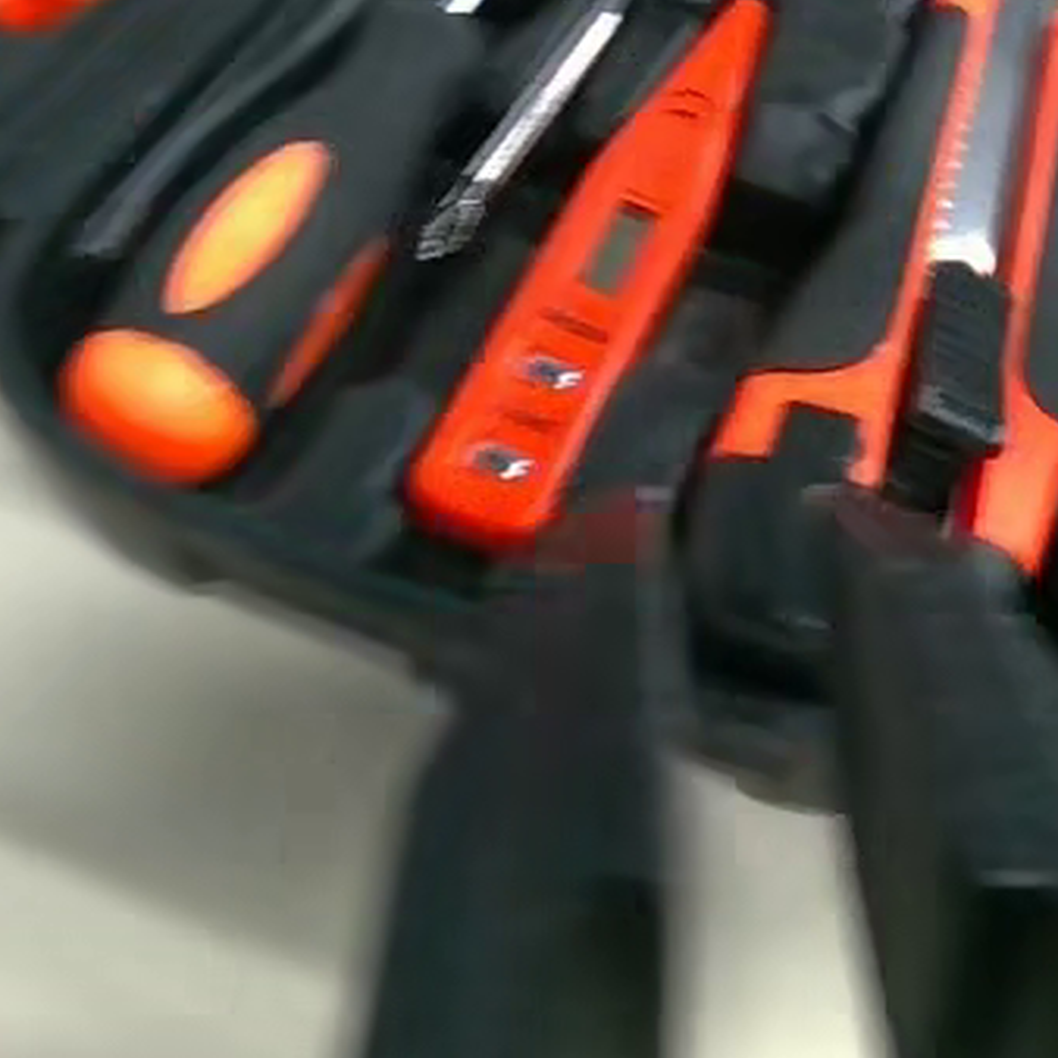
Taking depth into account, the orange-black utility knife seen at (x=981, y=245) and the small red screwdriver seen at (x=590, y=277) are 4.8 cm apart.
